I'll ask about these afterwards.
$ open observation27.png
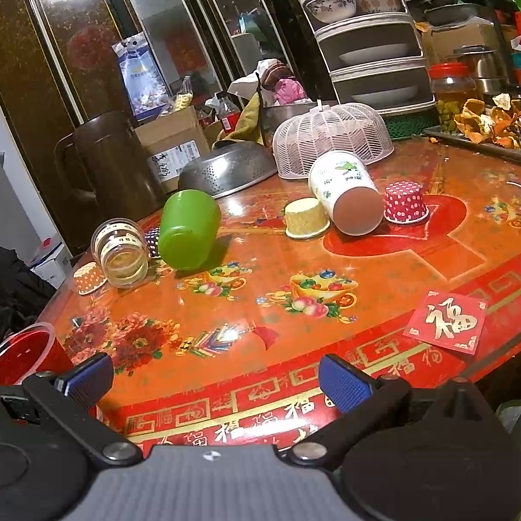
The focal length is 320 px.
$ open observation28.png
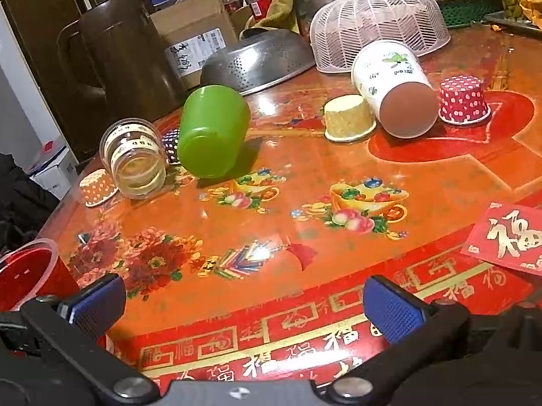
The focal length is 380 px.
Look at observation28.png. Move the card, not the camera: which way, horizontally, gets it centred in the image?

Left.

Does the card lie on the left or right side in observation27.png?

Right.

